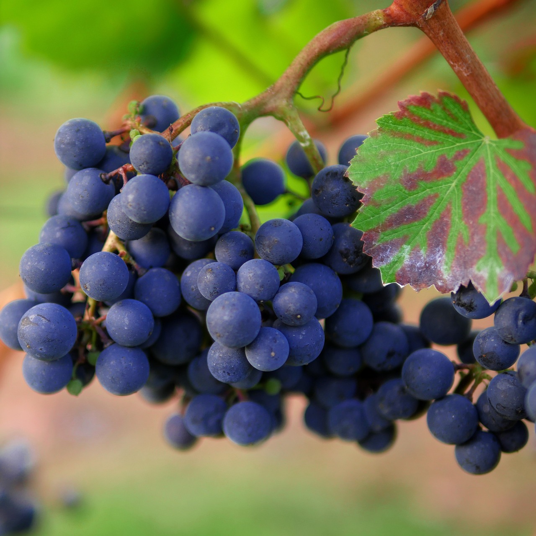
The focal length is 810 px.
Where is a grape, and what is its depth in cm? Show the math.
Location: (47, 331)
Edges: (19, 339), (76, 323)
Span in the image = √((76 - 19)² + (339 - 323)²) = 59 px
True span ≈ 1.4 cm
Depth = focal length × true span / span in the image = 810 × 1.4 / 59 = 19.2 cm
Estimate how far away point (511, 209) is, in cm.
19.1
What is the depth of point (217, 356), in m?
0.199
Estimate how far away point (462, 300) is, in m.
0.199
